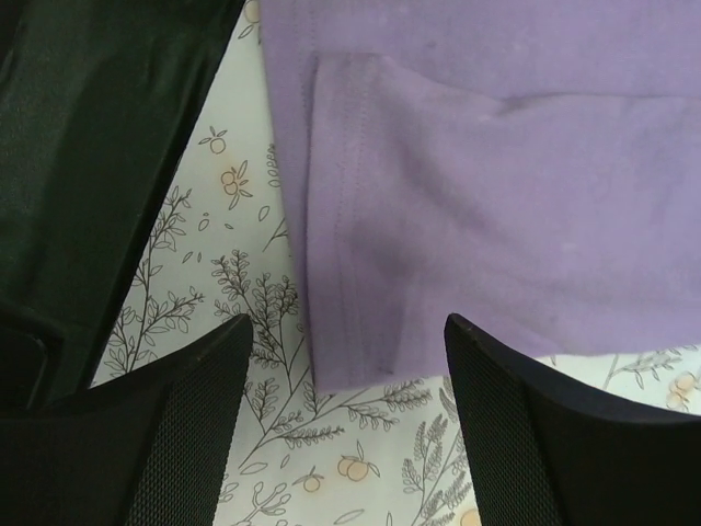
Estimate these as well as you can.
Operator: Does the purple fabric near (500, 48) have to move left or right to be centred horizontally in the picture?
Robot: left
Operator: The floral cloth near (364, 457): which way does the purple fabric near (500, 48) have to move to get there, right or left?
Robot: left
